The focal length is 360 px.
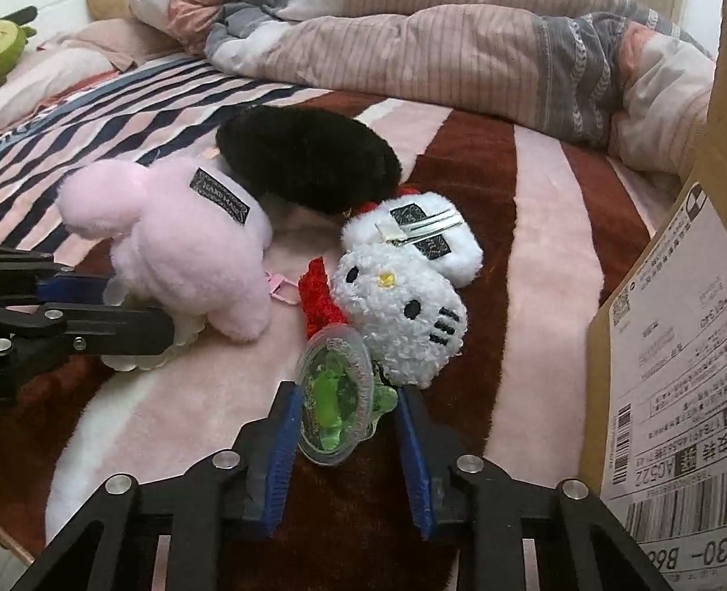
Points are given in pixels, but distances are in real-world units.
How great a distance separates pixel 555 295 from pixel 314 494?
148 millimetres

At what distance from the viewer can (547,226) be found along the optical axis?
0.681ft

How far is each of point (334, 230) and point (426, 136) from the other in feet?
0.529

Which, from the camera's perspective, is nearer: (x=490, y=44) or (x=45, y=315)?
(x=45, y=315)

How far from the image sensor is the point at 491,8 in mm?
327

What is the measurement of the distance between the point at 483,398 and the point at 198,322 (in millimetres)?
117

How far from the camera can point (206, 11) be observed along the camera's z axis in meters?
0.514

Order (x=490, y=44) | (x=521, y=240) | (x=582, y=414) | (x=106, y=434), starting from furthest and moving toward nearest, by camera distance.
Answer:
1. (x=490, y=44)
2. (x=521, y=240)
3. (x=582, y=414)
4. (x=106, y=434)

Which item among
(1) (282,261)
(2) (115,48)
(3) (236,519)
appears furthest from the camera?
(2) (115,48)

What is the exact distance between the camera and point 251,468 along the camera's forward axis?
0.245 ft

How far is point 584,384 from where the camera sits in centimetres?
13.7

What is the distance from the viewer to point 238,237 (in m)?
0.128

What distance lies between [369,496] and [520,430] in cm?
6.2

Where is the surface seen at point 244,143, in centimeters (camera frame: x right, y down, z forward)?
(-5.9, -7.8, 16.5)

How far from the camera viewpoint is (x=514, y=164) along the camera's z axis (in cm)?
27.0

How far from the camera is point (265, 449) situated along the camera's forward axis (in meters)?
0.082

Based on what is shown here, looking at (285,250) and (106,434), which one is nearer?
(106,434)

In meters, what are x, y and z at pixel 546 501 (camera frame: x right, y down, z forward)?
(0.044, 0.047, 0.066)

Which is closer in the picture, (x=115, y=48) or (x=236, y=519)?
(x=236, y=519)

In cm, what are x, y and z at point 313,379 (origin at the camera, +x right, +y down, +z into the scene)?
(-1.7, 2.8, 11.8)

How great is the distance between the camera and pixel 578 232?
20.9cm

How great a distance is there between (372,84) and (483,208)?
0.928 feet

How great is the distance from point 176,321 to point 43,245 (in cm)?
16.1
